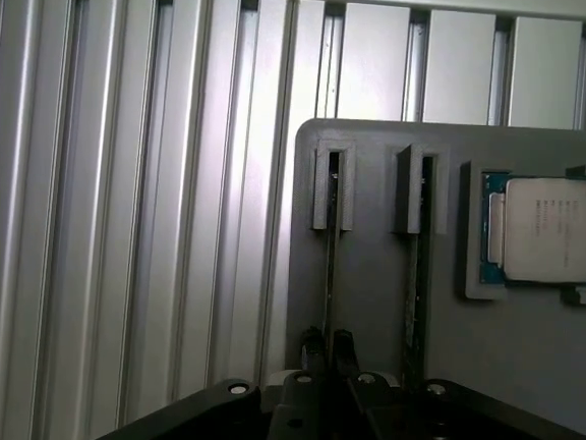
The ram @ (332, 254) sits 17 centimetres from the camera.
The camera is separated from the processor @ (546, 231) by 16 centimetres.
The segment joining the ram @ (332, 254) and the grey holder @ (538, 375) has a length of 11 centimetres.
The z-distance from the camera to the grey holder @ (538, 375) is 17 centimetres.
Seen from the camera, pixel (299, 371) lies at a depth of 11 centimetres.
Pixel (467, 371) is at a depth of 17 centimetres.
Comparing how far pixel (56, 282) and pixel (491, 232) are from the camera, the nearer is pixel (491, 232).
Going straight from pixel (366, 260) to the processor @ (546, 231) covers 7 centimetres.
